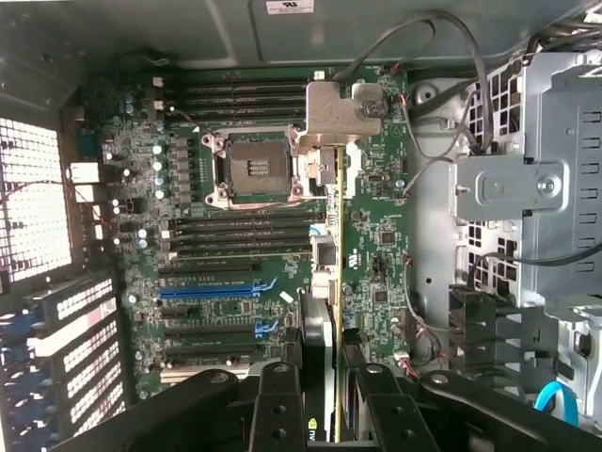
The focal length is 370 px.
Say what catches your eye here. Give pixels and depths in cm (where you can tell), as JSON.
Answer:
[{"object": "empty processor socket", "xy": [255, 170], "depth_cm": 34.9}, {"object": "gpu", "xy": [326, 282]}, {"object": "metal drive cage", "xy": [528, 188], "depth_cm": 27.8}]

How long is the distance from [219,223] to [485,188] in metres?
0.23

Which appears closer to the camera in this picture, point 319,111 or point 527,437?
point 527,437

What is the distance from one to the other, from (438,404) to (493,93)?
302 mm

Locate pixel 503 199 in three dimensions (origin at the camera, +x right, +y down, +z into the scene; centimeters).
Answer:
(15.4, -2.4, 27.9)

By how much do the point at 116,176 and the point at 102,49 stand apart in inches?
4.34

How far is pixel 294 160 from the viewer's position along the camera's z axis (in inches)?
13.52

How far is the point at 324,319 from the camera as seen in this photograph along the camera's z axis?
14.5 centimetres

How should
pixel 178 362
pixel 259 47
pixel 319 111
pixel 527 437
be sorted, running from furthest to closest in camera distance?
pixel 178 362
pixel 259 47
pixel 319 111
pixel 527 437

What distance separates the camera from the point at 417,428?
7.6 centimetres

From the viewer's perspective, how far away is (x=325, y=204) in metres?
0.35

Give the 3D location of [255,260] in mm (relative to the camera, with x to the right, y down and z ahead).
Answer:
(-43, 29, 359)

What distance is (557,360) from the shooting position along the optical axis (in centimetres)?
29.5

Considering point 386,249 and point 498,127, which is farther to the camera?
point 386,249

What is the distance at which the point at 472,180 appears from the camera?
27.6 centimetres

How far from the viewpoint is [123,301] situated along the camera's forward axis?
36.2 cm

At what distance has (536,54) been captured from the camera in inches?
10.71

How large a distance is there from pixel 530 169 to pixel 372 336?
0.20m
